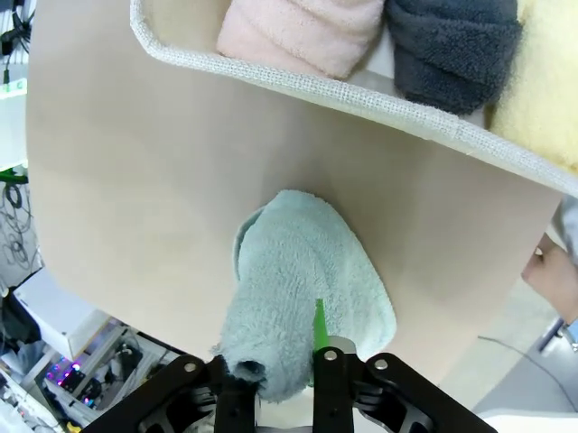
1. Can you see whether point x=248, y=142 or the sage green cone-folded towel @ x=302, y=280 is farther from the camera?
Point x=248, y=142.
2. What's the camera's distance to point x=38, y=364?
140.3 centimeters.
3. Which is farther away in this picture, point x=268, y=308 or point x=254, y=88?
Point x=254, y=88.
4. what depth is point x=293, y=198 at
25.8 centimeters.
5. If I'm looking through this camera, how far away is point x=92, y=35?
25.1 centimeters.
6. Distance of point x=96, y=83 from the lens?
27.3 centimeters.
